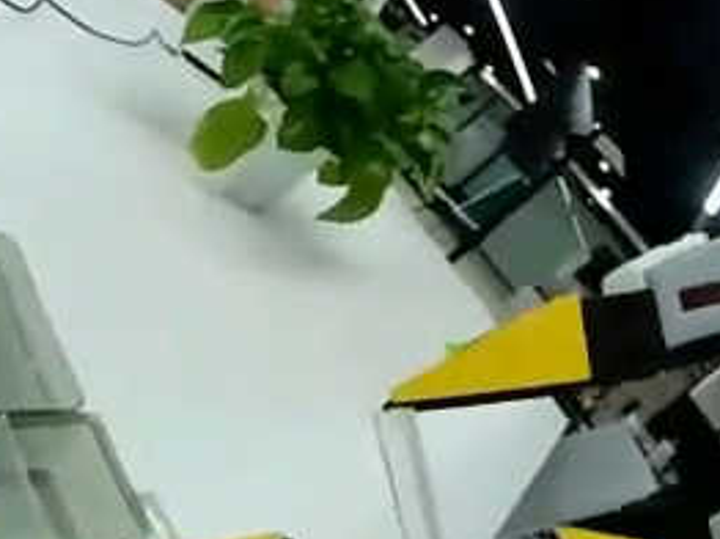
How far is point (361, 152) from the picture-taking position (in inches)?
25.34

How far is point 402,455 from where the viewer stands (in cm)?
13.1

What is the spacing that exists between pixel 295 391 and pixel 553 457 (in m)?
1.002

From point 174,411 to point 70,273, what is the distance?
0.380 feet

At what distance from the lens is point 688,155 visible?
4.583m

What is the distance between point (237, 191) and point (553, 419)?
3.494 feet

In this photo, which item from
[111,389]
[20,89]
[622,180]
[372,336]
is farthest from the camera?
[622,180]

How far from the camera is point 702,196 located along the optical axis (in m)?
4.693

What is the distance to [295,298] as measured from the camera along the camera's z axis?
0.656 m

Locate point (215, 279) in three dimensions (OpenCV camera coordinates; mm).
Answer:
(-135, 8, 530)

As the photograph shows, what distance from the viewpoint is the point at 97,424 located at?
0.233 m

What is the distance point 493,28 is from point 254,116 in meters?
5.508

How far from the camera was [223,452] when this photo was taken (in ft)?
1.199

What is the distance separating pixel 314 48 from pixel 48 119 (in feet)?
0.980

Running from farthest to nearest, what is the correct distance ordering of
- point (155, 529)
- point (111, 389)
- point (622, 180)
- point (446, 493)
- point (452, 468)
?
point (622, 180)
point (452, 468)
point (446, 493)
point (111, 389)
point (155, 529)

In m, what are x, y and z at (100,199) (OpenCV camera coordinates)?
(-0.217, -0.059, 0.448)

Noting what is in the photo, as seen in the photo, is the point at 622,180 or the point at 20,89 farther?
the point at 622,180

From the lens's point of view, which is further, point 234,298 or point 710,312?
point 234,298

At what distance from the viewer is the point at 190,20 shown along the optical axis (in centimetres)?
58.5

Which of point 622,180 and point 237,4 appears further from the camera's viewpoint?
point 622,180

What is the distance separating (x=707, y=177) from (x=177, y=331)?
5.276 m

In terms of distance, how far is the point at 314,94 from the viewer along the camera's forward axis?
61.9 cm

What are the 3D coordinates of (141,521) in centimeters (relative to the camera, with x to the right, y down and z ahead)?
(-9.5, 10.5, 21.7)
